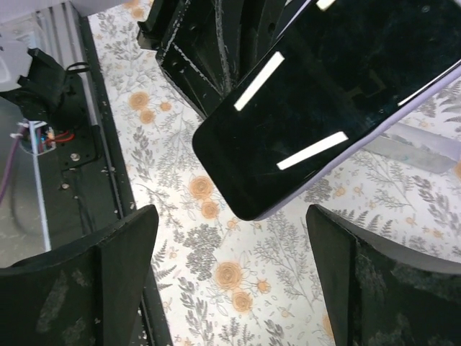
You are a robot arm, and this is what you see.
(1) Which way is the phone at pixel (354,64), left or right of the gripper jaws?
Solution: right
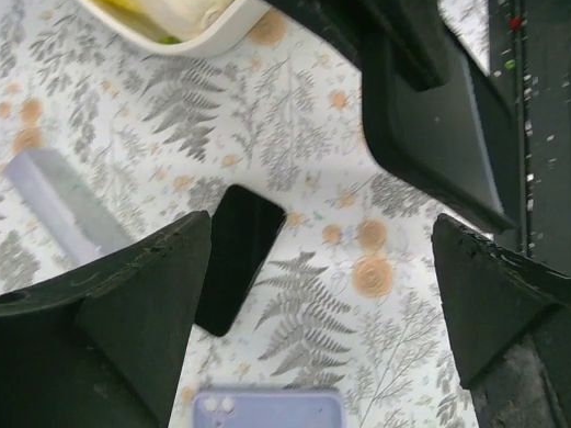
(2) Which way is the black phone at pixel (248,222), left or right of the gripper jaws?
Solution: left
